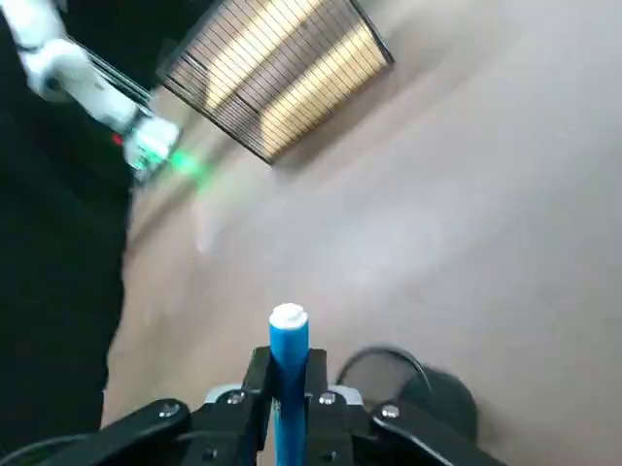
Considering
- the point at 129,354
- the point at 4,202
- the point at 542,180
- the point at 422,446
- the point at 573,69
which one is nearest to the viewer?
the point at 422,446

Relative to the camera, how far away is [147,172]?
4.051 feet

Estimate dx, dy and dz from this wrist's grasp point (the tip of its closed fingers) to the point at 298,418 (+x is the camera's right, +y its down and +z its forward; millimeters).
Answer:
(3, 19, -7)

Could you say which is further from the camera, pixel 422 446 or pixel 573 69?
pixel 573 69

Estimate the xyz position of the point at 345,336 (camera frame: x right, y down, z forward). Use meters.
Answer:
(0.040, 0.122, 0.452)

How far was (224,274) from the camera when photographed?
27.10 inches

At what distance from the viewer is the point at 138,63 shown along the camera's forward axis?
171.9 centimetres

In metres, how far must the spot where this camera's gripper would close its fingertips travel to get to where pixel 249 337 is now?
0.433

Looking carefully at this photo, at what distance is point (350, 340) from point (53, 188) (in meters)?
0.980

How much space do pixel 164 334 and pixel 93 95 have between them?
29.44 inches

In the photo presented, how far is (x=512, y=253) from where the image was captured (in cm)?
36.3

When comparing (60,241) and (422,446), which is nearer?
(422,446)

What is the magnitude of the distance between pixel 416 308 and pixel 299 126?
17.76 inches

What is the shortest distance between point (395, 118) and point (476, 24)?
0.172 meters

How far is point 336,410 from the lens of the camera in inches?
4.04

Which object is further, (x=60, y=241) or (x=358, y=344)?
(x=60, y=241)

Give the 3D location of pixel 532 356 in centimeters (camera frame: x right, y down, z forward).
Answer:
(18.6, 10.3, 31.6)

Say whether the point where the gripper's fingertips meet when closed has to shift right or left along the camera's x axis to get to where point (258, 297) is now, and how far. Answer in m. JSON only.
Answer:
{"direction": "left", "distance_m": 0.077}

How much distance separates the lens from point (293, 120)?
75.2 centimetres

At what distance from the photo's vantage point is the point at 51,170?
1.049 metres

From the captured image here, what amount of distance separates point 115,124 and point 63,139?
0.178 m

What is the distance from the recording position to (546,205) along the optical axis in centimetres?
36.2

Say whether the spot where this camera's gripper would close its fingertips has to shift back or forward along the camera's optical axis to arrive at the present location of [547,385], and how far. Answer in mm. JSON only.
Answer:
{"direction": "forward", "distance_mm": 144}

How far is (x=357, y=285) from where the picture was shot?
474 millimetres

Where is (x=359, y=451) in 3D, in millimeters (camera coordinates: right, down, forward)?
(12, 55, 95)

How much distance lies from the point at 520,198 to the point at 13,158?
3.852 ft

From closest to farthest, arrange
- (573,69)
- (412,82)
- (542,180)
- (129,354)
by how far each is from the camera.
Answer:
(542,180)
(573,69)
(412,82)
(129,354)
